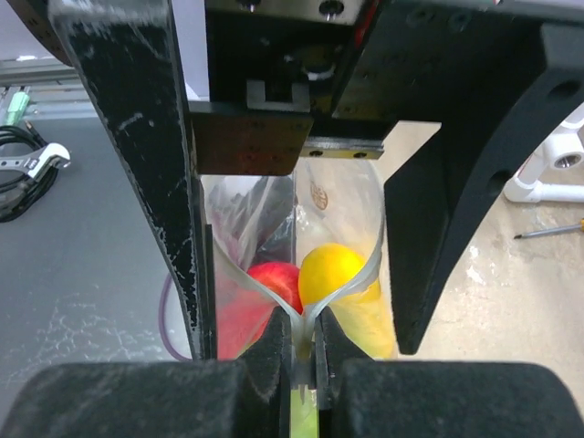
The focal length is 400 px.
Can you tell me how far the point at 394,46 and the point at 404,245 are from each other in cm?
7.7

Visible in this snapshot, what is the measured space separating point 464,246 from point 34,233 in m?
0.676

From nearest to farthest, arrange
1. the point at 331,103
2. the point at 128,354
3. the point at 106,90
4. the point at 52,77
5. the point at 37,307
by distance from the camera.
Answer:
the point at 106,90
the point at 331,103
the point at 128,354
the point at 37,307
the point at 52,77

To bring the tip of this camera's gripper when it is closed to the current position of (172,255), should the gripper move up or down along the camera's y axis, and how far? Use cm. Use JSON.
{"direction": "up", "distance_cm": 1.8}

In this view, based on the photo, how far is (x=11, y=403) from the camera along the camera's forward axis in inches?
20.16

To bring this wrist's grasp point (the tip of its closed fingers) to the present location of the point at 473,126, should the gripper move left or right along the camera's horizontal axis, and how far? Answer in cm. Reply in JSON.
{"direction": "right", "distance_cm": 4.7}

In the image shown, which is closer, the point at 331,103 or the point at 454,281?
the point at 331,103

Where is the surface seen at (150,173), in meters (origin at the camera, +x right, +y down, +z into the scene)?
(-0.036, -0.011, 0.102)

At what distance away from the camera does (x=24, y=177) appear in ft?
2.135

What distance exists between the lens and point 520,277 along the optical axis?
53.2cm

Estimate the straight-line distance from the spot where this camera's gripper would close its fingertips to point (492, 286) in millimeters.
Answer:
472

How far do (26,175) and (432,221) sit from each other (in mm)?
707

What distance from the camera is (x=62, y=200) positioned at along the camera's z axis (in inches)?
25.63

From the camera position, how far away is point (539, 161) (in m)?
0.498

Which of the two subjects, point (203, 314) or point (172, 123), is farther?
point (203, 314)

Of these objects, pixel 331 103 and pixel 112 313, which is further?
pixel 112 313

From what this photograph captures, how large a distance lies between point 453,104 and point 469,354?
0.465m

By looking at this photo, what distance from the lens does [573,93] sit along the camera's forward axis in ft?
0.305

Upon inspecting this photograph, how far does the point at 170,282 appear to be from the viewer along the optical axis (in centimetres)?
56.9

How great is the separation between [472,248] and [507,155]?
19.51 inches

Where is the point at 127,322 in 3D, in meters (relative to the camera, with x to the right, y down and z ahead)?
(-0.224, 0.142, 0.548)

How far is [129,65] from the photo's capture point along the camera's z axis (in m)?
0.082

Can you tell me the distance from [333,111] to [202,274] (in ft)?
0.208

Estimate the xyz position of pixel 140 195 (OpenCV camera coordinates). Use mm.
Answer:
(-40, -6, 107)

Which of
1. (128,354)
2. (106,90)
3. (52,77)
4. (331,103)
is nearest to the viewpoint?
(106,90)

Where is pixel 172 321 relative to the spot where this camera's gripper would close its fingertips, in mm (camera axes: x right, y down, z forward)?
(-167, 111, 394)

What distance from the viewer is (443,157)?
0.409 feet
